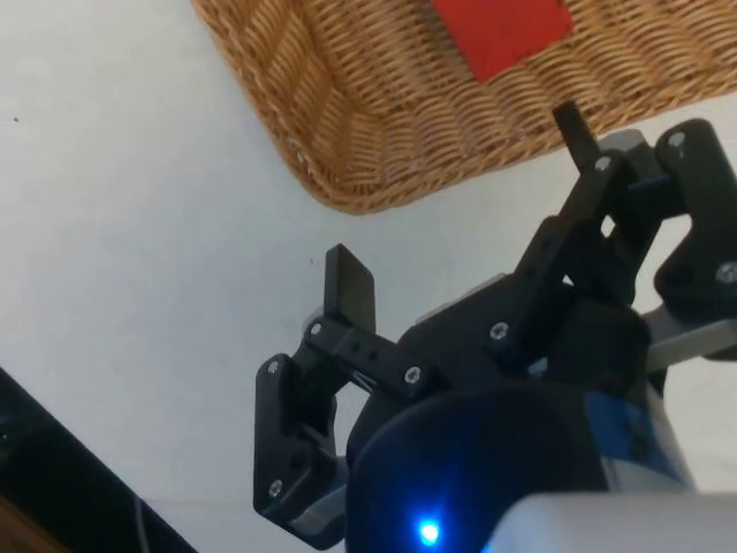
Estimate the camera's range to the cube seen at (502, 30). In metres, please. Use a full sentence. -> From the viewpoint of this photo, the cube seen at (502, 30) is 0.326 metres away.
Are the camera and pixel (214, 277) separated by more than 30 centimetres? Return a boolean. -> True
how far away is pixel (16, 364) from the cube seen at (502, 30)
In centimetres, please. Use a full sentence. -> The actual distance between the cube seen at (502, 30) and pixel (16, 364) is close to 47.5 centimetres.
